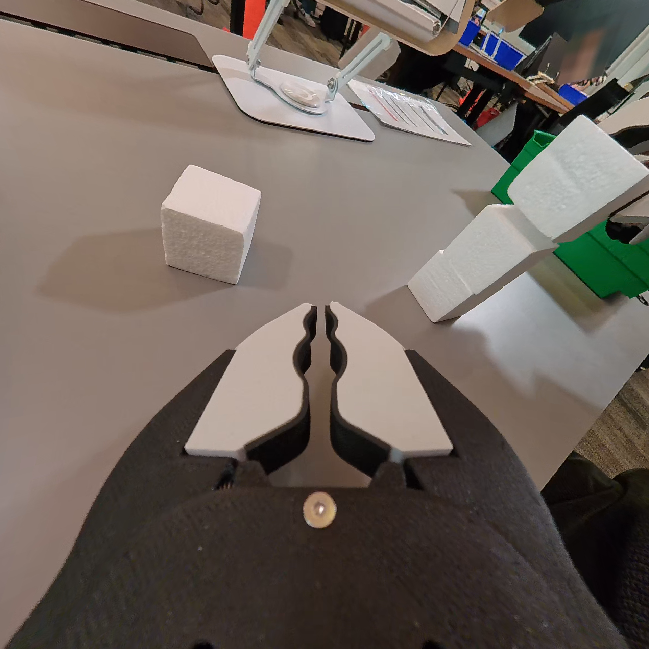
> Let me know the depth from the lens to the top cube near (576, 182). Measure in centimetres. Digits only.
15.8
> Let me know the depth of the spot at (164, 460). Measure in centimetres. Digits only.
6.2
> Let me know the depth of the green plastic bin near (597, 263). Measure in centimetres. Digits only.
42.6
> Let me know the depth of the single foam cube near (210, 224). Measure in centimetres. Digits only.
16.0
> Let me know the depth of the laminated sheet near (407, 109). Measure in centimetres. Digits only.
61.3
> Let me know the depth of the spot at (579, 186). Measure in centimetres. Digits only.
15.7
